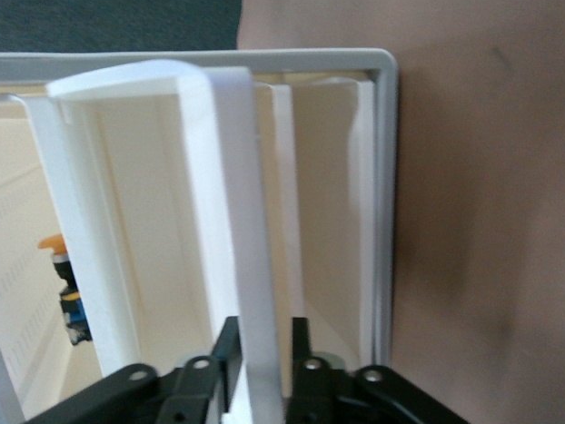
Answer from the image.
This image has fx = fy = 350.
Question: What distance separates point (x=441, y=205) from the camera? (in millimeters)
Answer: 231 millimeters

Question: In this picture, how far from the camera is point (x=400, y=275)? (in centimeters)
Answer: 28.4 centimeters

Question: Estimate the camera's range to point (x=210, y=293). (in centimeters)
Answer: 17.6 centimeters

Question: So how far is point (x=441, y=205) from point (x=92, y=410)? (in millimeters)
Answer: 216 millimeters

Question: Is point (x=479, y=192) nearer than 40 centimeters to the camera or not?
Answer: Yes

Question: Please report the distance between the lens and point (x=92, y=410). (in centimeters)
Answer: 9.3 centimeters

